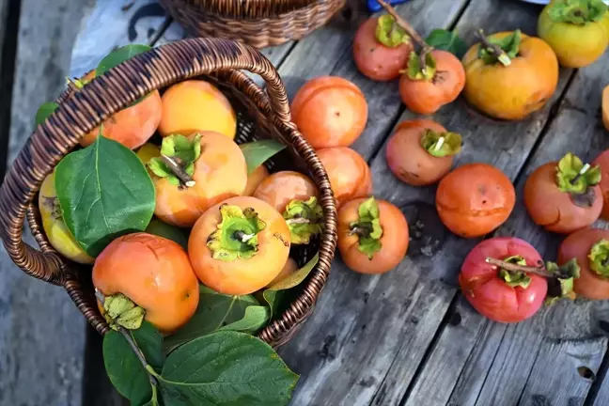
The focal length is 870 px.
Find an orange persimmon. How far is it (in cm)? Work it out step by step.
Pixel: (239, 245)
Edges: (195, 272), (284, 220)
Apparent size = √((284 − 195)² + (272 − 220)²) = 103 px
True size ≈ 6.8 cm
Distance = focal length × true size ÷ apparent size = 870 × 6.8 ÷ 103 = 57.4 cm
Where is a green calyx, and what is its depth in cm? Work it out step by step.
Pixel: (368, 227)
Edges: (368, 198), (368, 258)
Apparent size = 258 − 198 = 60 px
True size ≈ 4.6 cm
Distance = focal length × true size ÷ apparent size = 870 × 4.6 ÷ 60 = 66.7 cm
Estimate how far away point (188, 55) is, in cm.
53.0
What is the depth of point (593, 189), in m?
0.690
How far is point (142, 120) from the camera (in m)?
0.606
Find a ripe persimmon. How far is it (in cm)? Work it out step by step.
Pixel: (147, 281)
Edges: (99, 255), (195, 309)
Apparent size = √((195 − 99)² + (309 − 255)²) = 110 px
True size ≈ 7.1 cm
Distance = focal length × true size ÷ apparent size = 870 × 7.1 ÷ 110 = 56.2 cm
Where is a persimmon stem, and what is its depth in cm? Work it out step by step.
Pixel: (129, 340)
Edges: (96, 288), (156, 383)
Apparent size = √((156 − 96)² + (383 − 288)²) = 112 px
True size ≈ 7.1 cm
Distance = focal length × true size ÷ apparent size = 870 × 7.1 ÷ 112 = 55.2 cm
